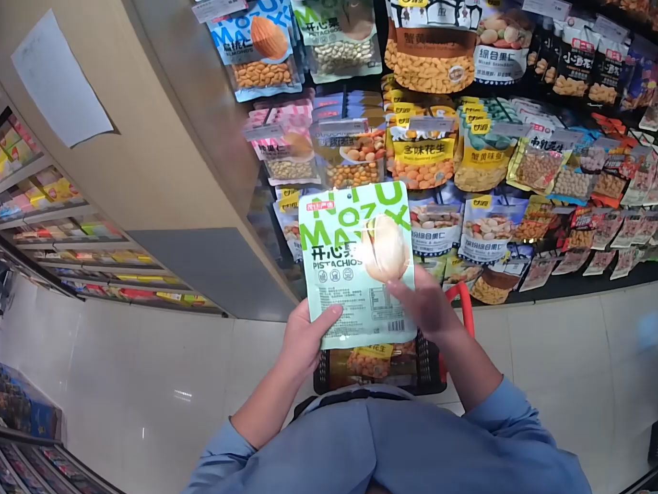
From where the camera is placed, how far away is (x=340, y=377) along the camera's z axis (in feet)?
3.71

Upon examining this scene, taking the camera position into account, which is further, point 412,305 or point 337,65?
point 337,65

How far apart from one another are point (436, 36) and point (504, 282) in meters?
1.06

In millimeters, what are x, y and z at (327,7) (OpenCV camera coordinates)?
(-10, -488, 455)

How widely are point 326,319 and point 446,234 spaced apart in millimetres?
727

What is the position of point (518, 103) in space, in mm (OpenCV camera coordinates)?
(513, -385, 604)

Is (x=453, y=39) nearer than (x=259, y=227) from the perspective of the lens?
Yes

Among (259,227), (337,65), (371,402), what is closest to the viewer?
(371,402)

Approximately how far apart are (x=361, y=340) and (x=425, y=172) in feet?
1.59

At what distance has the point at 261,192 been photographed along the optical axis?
0.92m

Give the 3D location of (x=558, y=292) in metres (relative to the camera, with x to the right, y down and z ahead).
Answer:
(1.228, 0.267, 1.213)

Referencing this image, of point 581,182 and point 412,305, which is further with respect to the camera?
point 581,182

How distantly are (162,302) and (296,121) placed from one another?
1390 millimetres

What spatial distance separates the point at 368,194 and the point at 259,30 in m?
0.41

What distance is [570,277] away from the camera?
45.73 inches

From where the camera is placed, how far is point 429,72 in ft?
1.62

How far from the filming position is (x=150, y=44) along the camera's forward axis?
0.31 m

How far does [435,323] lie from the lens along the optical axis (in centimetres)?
38.1

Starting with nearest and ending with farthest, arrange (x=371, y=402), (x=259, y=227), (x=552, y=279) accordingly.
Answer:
(x=371, y=402)
(x=259, y=227)
(x=552, y=279)

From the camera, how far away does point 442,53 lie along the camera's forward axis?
45.1 centimetres

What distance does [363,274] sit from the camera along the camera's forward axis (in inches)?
16.80

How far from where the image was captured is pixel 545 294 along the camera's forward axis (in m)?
1.25

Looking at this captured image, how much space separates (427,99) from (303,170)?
15.20 inches
